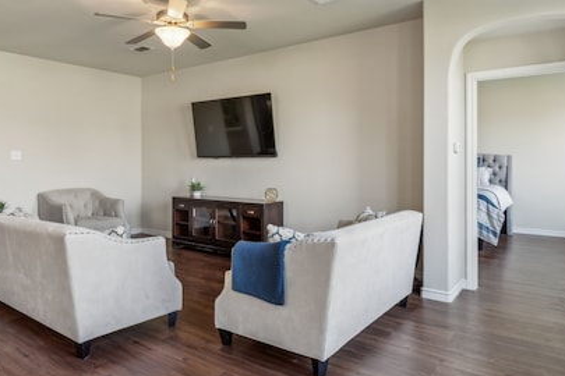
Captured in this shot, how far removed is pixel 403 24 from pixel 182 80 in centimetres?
350

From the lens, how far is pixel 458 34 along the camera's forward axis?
369 cm

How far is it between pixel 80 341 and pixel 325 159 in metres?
3.35

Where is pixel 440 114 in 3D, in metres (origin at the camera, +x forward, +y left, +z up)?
(3.84, -1.40, 0.66)

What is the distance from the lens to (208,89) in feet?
20.1

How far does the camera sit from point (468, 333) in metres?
3.22

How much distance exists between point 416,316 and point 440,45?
7.71ft

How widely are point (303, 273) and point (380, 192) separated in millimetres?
2495

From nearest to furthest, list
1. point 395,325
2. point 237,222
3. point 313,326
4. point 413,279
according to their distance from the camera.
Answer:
1. point 313,326
2. point 395,325
3. point 413,279
4. point 237,222

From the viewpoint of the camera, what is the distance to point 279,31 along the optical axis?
4.63 m

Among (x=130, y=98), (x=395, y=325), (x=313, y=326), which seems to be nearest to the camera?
(x=313, y=326)

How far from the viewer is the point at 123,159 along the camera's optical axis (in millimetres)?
6834

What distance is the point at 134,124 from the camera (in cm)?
697

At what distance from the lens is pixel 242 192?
5.94 metres

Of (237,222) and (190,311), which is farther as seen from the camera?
(237,222)

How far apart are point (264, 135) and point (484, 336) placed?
131 inches

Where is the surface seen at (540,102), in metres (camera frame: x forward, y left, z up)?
(7.00, -4.11, 1.40)

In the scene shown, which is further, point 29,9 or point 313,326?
point 29,9

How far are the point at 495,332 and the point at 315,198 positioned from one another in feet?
8.00

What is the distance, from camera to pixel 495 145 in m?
7.45

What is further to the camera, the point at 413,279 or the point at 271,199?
the point at 271,199

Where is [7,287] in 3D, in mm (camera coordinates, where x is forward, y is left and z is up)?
(3158, 2147, -774)

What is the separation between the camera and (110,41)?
4.81 metres
